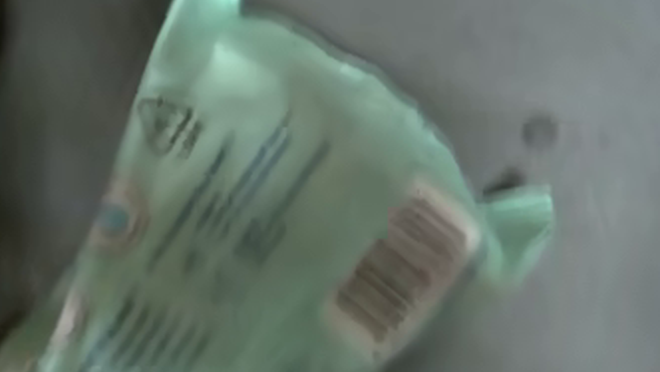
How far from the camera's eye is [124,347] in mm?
105

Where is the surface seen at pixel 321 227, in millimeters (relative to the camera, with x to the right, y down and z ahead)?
(-2, 7, 106)

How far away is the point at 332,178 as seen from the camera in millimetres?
105

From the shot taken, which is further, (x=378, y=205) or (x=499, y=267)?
(x=499, y=267)

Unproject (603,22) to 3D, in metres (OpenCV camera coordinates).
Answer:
(0.050, -0.030, 0.123)

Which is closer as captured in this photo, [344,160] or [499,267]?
[344,160]

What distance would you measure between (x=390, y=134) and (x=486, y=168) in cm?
2.9

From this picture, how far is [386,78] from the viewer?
0.125 m

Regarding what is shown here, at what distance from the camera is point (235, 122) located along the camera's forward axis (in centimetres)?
10.4

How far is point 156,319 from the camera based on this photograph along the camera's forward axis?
106 mm

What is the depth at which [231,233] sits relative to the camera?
4.15 inches

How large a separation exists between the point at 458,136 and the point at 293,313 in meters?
0.048

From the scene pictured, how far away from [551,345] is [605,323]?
0.012 m

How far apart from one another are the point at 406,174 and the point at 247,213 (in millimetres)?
27

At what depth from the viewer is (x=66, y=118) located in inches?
4.98

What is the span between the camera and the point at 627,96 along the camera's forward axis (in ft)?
0.411

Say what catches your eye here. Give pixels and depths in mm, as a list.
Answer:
- pale green pouch (253, 255): 106 mm
